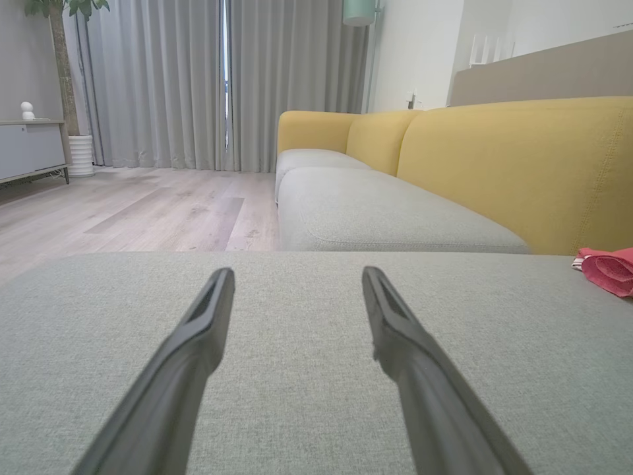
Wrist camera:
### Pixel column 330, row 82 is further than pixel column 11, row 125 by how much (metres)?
1.67

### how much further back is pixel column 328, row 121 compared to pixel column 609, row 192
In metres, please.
2.08

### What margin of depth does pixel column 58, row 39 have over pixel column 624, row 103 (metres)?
1.84

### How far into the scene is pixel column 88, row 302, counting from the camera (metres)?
0.32

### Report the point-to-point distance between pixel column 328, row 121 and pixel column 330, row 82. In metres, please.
1.02

